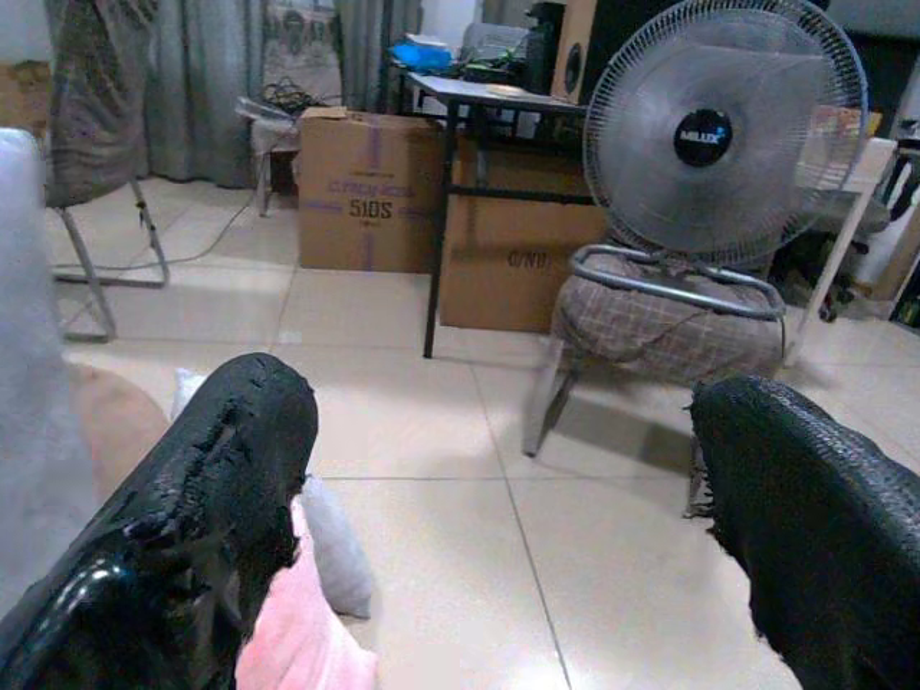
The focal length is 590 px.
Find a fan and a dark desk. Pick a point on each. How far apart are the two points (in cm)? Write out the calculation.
Fan: pixel (728, 130), depth: about 99.6 cm
Dark desk: pixel (495, 101), depth: about 128.2 cm
Gap in the image plane: about 41.5 cm
Depth gap = 128.2 - 99.6 = 28.6 cm
Distance = sqrt(gap in the image plane^2 + depth gap^2) = sqrt(41.5^2 + 28.6^2) = 50.4 cm
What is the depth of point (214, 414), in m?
0.074
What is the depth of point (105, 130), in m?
1.339
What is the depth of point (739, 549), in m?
0.088
